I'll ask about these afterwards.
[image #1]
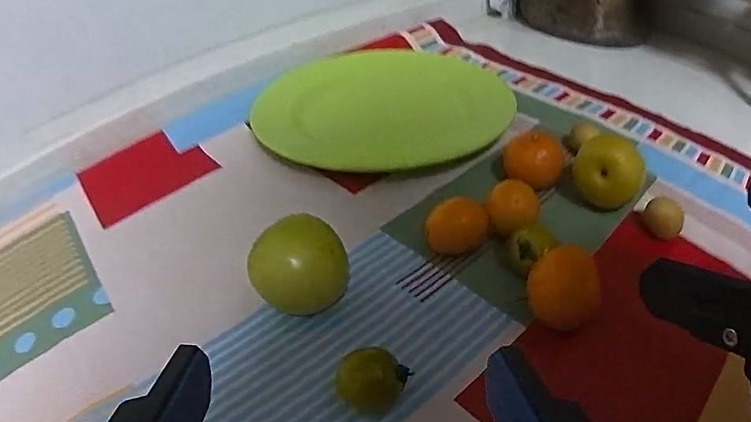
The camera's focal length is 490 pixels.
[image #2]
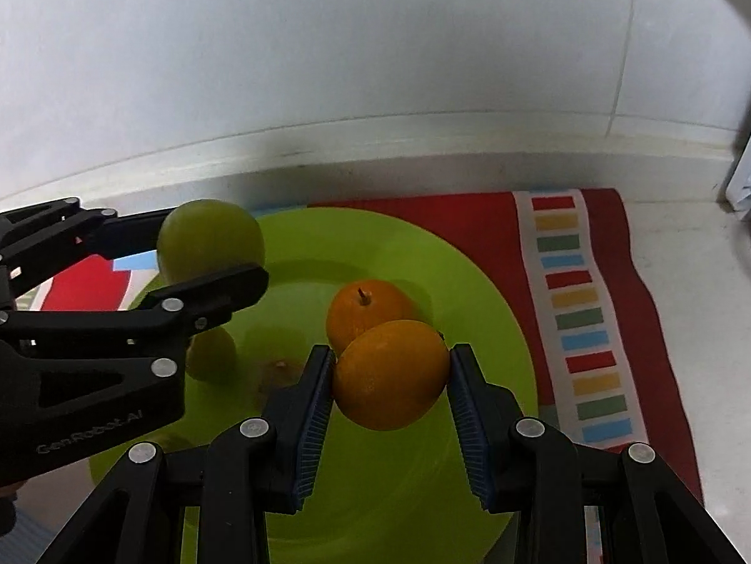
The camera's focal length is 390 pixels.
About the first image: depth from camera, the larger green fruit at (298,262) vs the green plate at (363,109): closer
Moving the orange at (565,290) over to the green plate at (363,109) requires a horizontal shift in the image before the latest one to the left.
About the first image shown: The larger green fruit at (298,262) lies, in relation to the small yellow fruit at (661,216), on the left side of it in the image.
